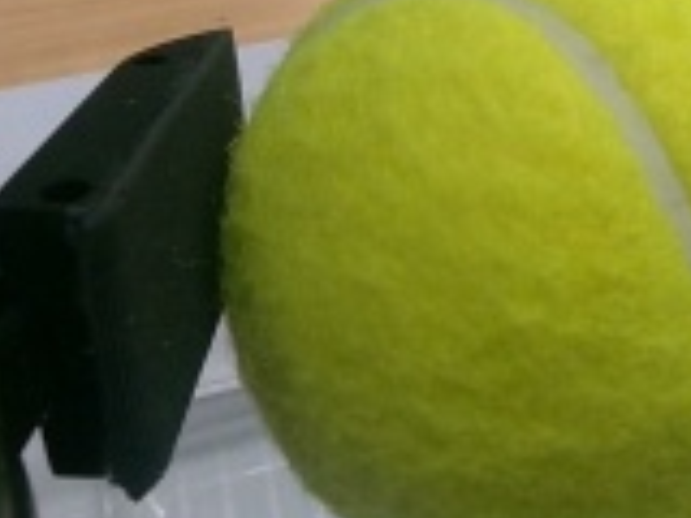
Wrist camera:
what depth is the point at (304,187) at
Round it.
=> 9 cm.
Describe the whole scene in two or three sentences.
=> A fuzzy yellow-green tennis ball with a pale curved seam fills much of the view and runs off the right side. A black, angular gripper finger with holes in its upper face is at the left, right beside the ball. Behind them are a pale surface, a wood-toned area at the top left and something clear or whitish at the bottom.
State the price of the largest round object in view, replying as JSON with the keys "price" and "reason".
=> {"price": null, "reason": "The price can't be determined from the photo."}
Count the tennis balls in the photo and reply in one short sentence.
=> There is one tennis ball.
